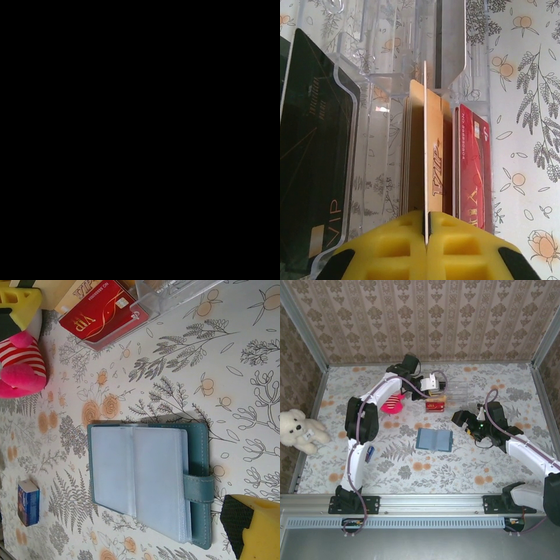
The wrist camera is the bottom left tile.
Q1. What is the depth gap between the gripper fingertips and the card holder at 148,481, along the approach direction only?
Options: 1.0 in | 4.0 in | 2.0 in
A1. 4.0 in

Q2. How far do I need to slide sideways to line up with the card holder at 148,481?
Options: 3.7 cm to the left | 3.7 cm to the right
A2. 3.7 cm to the right

